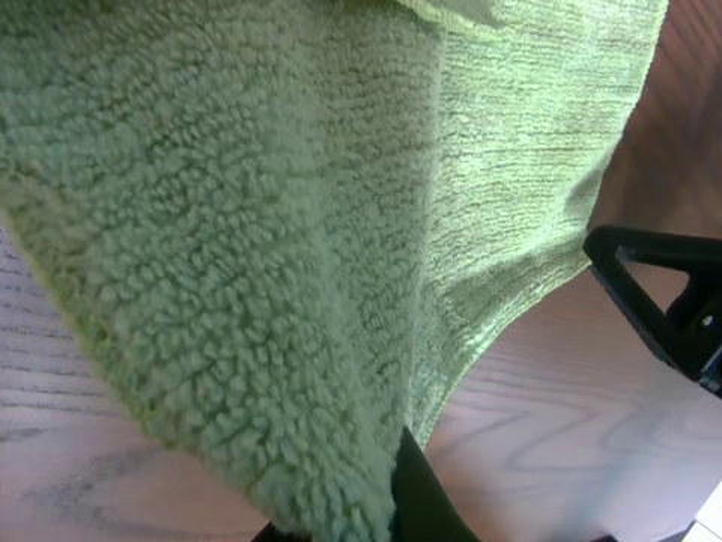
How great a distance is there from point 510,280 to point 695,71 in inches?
6.94

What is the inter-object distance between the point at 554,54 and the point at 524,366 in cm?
20.5

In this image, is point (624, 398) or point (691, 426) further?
point (691, 426)

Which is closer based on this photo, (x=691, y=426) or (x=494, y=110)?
(x=494, y=110)

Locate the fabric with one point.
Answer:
(257, 286)

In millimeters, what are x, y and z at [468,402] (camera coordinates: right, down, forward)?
(71, 86, 319)

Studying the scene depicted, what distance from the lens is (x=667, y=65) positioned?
268mm

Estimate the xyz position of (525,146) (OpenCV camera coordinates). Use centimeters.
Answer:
(7.5, -5.7, 22.3)

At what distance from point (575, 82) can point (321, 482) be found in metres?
0.223

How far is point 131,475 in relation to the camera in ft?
0.677

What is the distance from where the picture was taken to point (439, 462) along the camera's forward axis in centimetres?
33.4

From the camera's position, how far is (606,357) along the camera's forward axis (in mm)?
398

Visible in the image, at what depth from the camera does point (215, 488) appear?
236 mm

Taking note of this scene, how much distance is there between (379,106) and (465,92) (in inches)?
2.01

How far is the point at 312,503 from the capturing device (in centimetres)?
6.2

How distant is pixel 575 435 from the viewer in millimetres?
437

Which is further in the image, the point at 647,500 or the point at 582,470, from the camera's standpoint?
the point at 647,500

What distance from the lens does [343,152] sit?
141 mm
